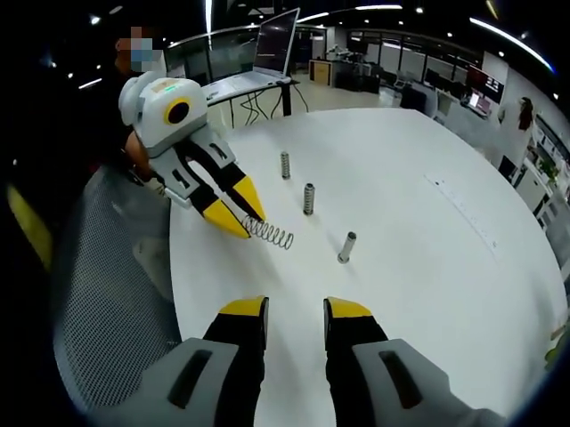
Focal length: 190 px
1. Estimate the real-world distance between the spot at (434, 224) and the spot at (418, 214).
Approximately 3.9 cm
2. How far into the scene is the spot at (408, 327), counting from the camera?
Approximately 18.2 cm
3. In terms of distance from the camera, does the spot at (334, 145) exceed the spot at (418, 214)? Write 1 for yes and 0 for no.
1
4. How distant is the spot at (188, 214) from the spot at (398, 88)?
Approximately 560.9 cm
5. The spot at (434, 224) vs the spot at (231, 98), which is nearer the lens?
The spot at (434, 224)
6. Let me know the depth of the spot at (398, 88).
Approximately 355.9 cm
